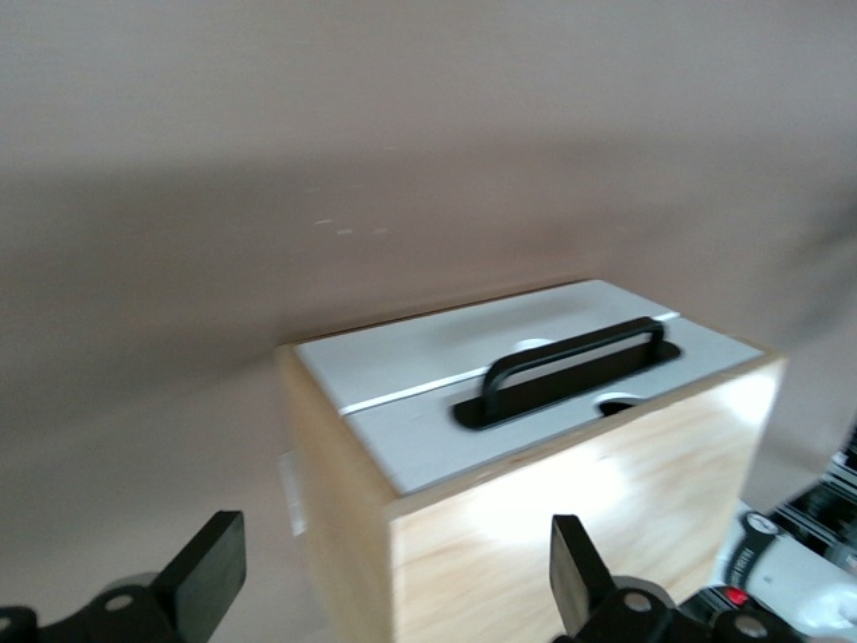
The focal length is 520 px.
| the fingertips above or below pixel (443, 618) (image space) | above |
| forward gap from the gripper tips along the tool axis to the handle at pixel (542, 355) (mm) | 171 |
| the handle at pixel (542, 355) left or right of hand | right |
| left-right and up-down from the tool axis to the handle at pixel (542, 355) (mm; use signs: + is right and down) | [80, -29] |
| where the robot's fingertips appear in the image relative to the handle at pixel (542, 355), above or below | below |
